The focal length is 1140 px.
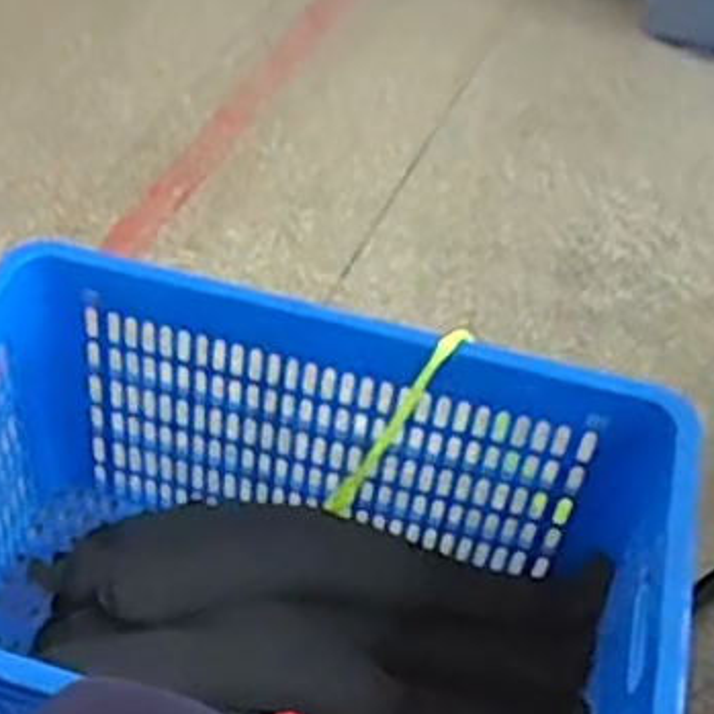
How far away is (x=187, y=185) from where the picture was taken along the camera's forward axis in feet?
5.137

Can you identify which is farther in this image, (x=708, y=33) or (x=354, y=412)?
(x=708, y=33)

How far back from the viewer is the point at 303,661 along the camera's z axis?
3.078 ft

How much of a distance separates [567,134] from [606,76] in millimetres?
191

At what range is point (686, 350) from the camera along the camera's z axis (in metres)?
1.445

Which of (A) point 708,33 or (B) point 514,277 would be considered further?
(A) point 708,33

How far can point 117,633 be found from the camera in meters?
0.896

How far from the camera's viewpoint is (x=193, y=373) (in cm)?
102.5

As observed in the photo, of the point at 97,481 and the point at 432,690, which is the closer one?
the point at 432,690

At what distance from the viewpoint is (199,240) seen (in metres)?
1.494

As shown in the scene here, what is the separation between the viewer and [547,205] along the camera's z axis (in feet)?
5.290

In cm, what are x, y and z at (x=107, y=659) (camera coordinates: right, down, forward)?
(-20.0, 24.3, 88.7)

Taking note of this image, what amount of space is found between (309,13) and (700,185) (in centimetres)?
67.3

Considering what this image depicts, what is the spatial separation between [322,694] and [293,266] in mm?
662

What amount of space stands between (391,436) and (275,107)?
0.843 meters

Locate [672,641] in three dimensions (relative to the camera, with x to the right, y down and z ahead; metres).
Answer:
(0.209, 0.190, 0.769)

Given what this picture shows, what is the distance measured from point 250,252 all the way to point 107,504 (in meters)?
0.453

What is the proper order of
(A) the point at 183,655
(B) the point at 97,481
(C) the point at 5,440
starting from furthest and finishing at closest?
(B) the point at 97,481 > (C) the point at 5,440 > (A) the point at 183,655

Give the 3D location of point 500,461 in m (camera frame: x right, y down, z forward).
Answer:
(0.124, 0.091, 1.004)

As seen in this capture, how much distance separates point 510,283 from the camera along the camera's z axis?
4.948ft

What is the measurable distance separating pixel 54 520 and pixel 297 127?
775 mm

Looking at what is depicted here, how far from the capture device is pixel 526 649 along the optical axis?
38.57 inches

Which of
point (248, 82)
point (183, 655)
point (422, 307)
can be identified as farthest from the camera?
point (248, 82)
